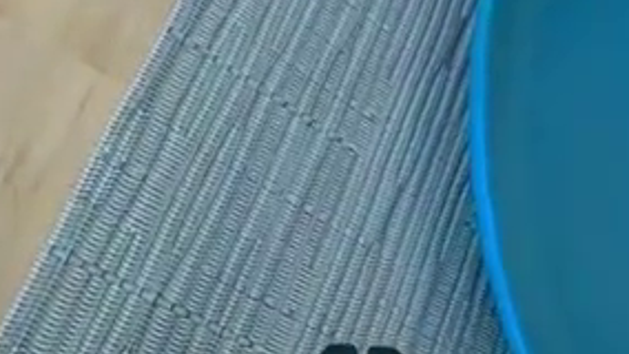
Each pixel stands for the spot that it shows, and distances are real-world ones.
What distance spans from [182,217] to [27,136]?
0.120 feet

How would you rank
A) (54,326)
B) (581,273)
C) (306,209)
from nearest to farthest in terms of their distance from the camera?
(54,326)
(306,209)
(581,273)

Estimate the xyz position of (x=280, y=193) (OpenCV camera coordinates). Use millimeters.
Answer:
(-8, 4, 174)

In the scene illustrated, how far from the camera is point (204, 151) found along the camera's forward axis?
0.166 metres

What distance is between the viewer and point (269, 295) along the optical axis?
0.167 meters

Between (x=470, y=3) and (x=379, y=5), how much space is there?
3.4cm

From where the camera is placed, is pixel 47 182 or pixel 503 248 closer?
pixel 47 182

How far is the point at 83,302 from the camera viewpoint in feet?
0.480

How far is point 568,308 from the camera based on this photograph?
213 mm

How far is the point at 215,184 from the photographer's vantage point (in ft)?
0.543

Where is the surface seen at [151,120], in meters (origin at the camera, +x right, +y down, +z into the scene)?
(-0.036, -0.012, 0.161)

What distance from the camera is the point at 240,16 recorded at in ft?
0.581

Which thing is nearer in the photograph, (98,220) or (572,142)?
(98,220)

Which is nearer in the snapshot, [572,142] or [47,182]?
[47,182]

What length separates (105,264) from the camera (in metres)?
0.150

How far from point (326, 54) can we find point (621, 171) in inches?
4.41

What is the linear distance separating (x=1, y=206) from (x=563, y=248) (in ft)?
0.518

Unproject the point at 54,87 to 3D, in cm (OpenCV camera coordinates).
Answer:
(-5.5, -1.9, 15.2)

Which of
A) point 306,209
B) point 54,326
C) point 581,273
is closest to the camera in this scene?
point 54,326

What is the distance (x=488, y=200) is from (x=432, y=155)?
0.086 ft

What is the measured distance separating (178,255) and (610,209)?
0.144m

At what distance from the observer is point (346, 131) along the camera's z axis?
18.7 centimetres

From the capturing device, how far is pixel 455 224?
199 millimetres
